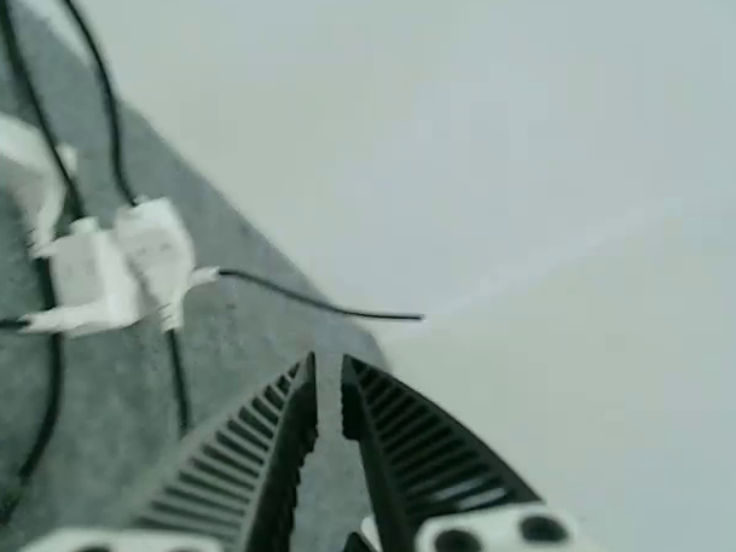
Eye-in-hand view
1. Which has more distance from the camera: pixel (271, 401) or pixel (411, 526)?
Pixel (271, 401).
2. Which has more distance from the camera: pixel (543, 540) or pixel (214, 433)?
Pixel (214, 433).
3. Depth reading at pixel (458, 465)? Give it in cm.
8.8 centimetres.
